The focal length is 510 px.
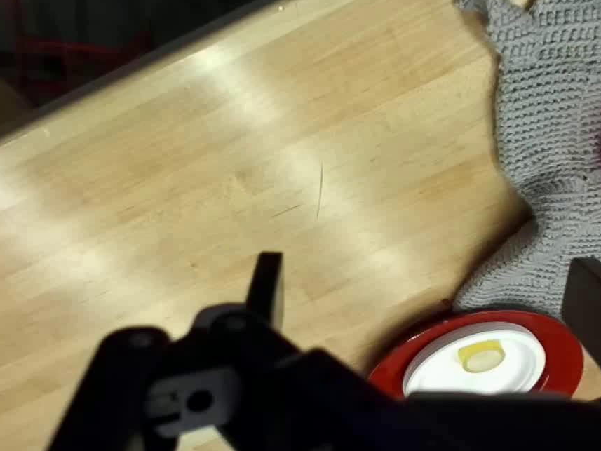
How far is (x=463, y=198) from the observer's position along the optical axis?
0.446 m

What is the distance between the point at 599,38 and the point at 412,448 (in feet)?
1.286

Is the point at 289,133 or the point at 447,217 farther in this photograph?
the point at 447,217

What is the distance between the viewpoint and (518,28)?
0.343m

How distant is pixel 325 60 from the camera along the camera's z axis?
36.6 cm

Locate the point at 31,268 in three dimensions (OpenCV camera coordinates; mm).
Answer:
(-222, 36, 443)

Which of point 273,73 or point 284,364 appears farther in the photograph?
point 273,73

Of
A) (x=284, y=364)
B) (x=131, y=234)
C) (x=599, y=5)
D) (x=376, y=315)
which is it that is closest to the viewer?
(x=284, y=364)

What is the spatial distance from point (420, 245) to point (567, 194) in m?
0.133

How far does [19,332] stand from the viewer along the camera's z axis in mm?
480

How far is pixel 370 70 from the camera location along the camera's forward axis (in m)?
0.373

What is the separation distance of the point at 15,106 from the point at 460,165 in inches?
22.70

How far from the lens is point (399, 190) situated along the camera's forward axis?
17.12 inches

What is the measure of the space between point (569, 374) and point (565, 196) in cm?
25.4

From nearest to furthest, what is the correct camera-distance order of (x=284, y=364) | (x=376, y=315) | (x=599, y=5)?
(x=284, y=364)
(x=599, y=5)
(x=376, y=315)

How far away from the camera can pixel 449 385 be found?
1.832 feet

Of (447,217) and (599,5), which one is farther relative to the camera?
(447,217)

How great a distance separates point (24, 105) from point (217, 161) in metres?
0.424

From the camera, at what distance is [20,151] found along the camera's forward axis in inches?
15.14

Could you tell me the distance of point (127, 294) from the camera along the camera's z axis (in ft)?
1.537

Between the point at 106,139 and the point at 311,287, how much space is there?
21.9 centimetres

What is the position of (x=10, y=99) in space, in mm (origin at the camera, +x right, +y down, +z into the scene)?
(-372, -163, 683)

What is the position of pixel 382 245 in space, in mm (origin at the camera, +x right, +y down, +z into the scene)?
(75, 19, 466)
